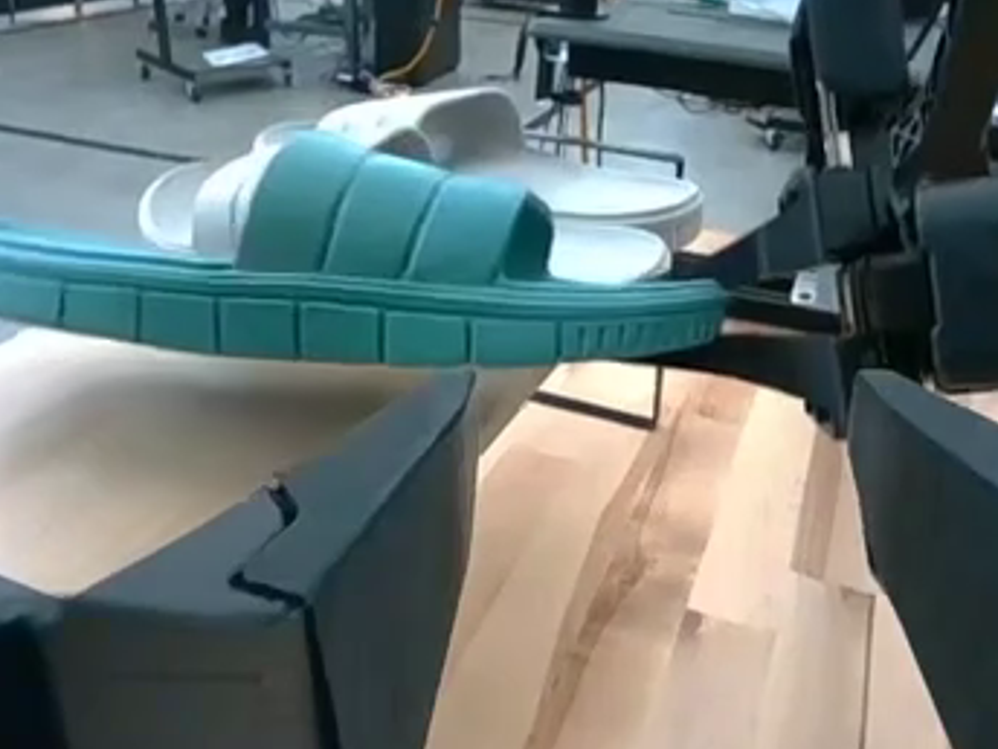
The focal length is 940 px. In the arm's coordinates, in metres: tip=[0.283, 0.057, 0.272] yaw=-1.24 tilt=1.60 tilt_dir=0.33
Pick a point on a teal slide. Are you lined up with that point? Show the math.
Teal slide: at (329, 265)
Spot straight below the gripper: below the picture
Offset right in the picture: about -0.082 m
Offset up in the picture: about 0.159 m
Picture right, in the arm's axes = (cos(yaw), sin(yaw)) = (cos(-1.24), sin(-1.24)) = (0.325, -0.946)
Picture up, in the arm's axes = (-sin(yaw), cos(yaw)) = (0.946, 0.325)
Move = offset right * picture right + offset up * picture up = -0.082 * (0.325, -0.946) + 0.159 * (0.946, 0.325) = (0.124, 0.129) m
Goal = tip + move = (0.283, 0.057) + (0.124, 0.129) = (0.407, 0.186) m
Distance to move = sqrt(0.124^2 + 0.129^2) = 0.179 m
Lined up (within 0.02 m)? 0.179 >= 0.02, so no
